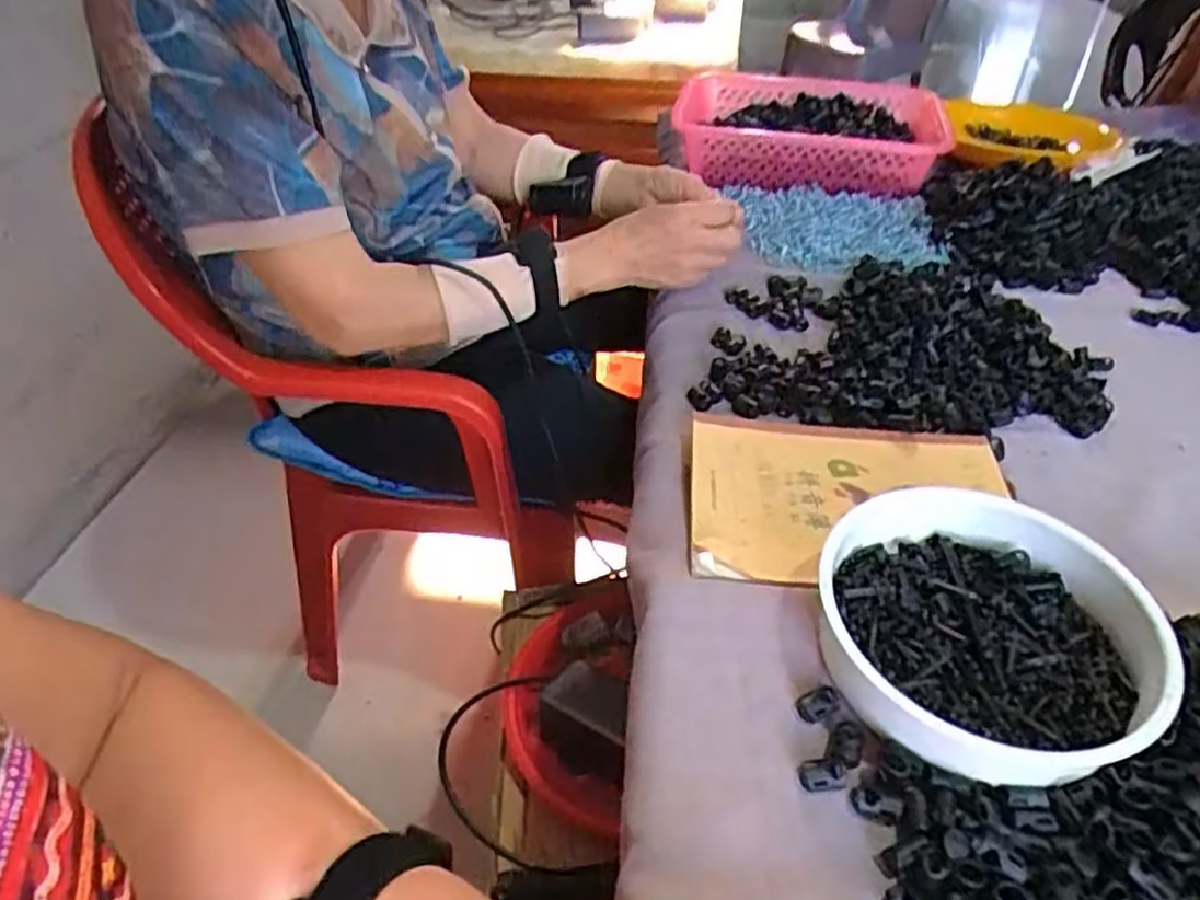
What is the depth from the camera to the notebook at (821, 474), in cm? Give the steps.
Edge pixels: (689, 468), (1010, 494)
Physical size across the line of sight ≈ 20.7 cm
Apparent size = √((1010 − 689)² + (494 − 468)²) = 322 px
Focal length ≈ 790 px
Distance = focal length × physical size / apparent size = 790 × 20.7 / 322 = 50.8 cm
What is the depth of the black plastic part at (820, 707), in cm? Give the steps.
Edge pixels: (798, 716), (839, 695)
Physical size across the line of sight ≈ 2.3 cm
Apparent size = √((839 − 798)² + (716 − 695)²) = 46 px
Distance = focal length × physical size / apparent size = 790 × 2.3 / 46 = 39.5 cm
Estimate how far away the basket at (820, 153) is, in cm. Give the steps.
Edge pixels: (670, 126), (954, 139)
Physical size across the line of sight ≈ 32.5 cm
Apparent size = √((954 − 670)² + (139 − 126)²) = 284 px
Distance = focal length × physical size / apparent size = 790 × 32.5 / 284 = 90.4 cm
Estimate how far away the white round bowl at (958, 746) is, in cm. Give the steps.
Edge pixels: (819, 640), (1179, 643)
Physical size across the line of sight ≈ 18.5 cm
Apparent size = √((1179 − 819)² + (643 − 640)²) = 360 px
Distance = focal length × physical size / apparent size = 790 × 18.5 / 360 = 40.6 cm
